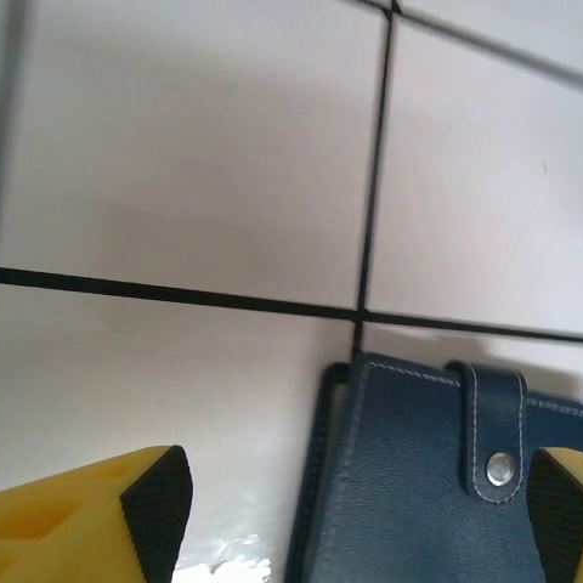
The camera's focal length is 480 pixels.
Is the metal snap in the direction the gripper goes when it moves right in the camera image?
yes
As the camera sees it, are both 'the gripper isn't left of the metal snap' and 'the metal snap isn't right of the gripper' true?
no
